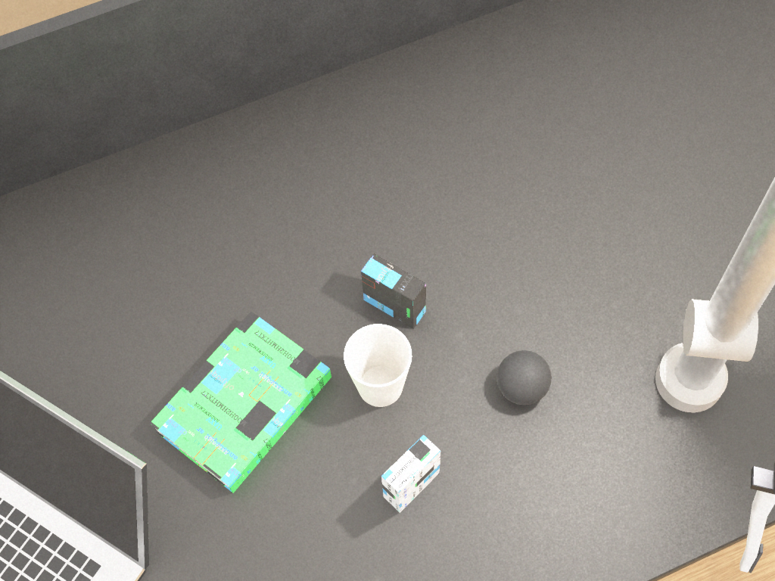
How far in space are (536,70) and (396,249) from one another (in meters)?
0.35

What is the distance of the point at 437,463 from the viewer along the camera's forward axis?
1.30m

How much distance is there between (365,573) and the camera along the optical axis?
51.07 inches

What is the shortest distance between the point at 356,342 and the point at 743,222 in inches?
21.95

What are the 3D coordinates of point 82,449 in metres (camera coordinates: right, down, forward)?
(-0.324, 0.169, 1.181)

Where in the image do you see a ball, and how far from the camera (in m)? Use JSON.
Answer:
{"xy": [524, 377], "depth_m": 1.330}

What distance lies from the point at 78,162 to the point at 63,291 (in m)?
0.20

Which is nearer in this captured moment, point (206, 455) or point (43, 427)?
point (43, 427)

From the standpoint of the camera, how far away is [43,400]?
117.0 cm

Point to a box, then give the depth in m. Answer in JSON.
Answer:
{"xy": [411, 473], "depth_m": 1.255}

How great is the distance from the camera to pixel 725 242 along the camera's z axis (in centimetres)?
147.5

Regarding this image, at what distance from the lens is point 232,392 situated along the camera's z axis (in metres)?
1.37

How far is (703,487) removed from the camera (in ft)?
4.37

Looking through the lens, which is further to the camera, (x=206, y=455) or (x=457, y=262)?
(x=457, y=262)

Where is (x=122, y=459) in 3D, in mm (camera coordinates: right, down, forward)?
(-273, 174, 1145)

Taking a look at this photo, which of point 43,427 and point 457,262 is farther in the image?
point 457,262

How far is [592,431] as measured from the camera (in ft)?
4.48

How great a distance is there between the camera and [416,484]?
4.235 feet

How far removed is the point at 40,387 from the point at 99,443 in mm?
296
